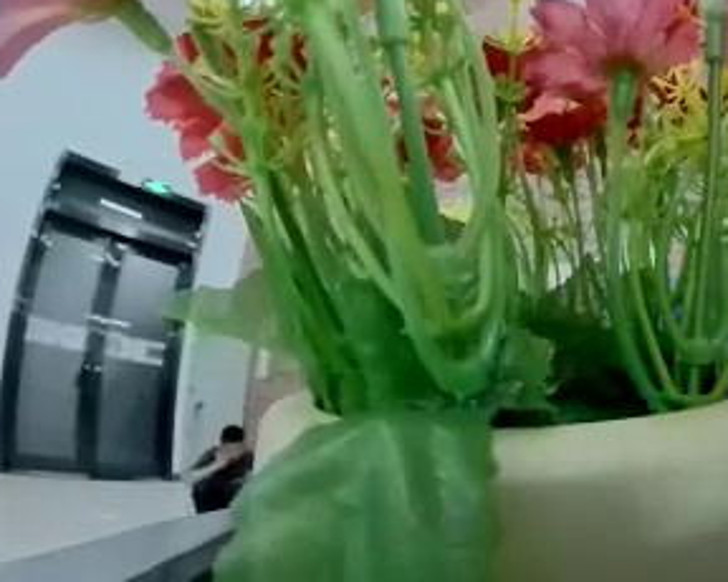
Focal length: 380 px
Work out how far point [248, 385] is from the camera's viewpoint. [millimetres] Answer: roughly 4356 mm
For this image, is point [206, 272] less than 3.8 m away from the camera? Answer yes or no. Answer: no
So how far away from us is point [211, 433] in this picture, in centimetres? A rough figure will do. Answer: roughly 416 cm
